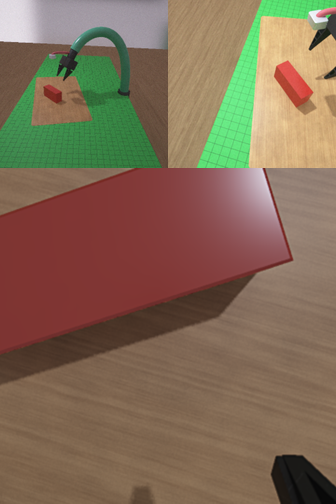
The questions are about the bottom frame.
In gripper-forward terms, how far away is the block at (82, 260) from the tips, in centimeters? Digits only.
8.5
